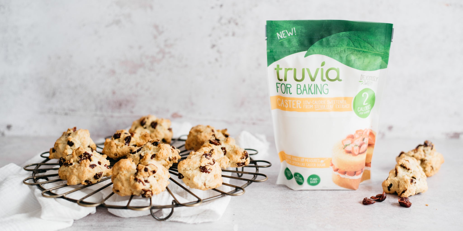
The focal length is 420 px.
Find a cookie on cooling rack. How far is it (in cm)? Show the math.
Location: (139, 178)
Opposite edges: (111, 177), (168, 178)
Apparent size = √((168 − 111)² + (178 − 177)²) = 57 px
Physical size ≈ 6.4 cm
Depth = focal length × physical size / apparent size = 420 × 6.4 / 57 = 47.2 cm
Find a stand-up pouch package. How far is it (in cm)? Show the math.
Location: (326, 99)
Opposite edges: (322, 189), (330, 20)
Apparent size = √((330 − 322)² + (189 − 20)²) = 169 px
Physical size ≈ 22.0 cm
Depth = focal length × physical size / apparent size = 420 × 22.0 / 169 = 54.7 cm
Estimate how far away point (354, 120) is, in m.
0.550
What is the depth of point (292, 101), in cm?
54.5
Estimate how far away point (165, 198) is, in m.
0.485
